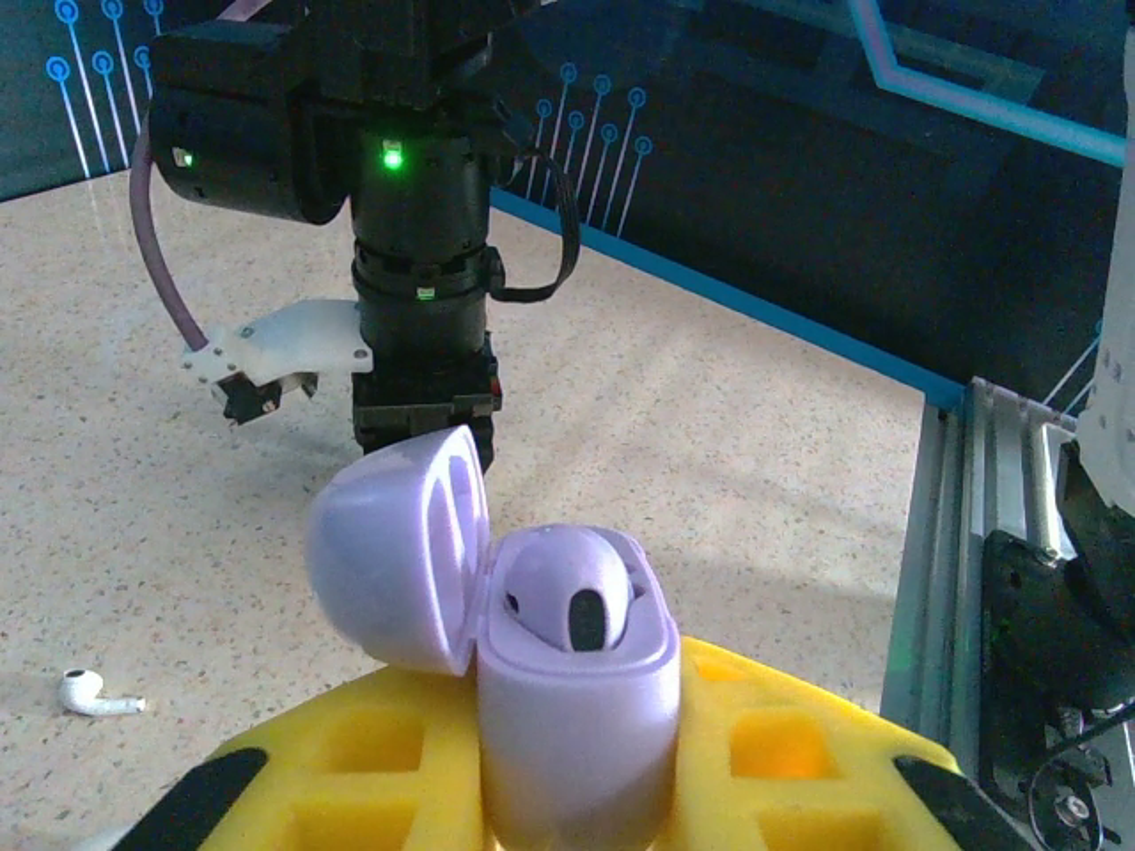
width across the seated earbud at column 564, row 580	0.5 inches
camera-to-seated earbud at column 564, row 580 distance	2.5 inches
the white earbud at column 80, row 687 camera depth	10.6 inches
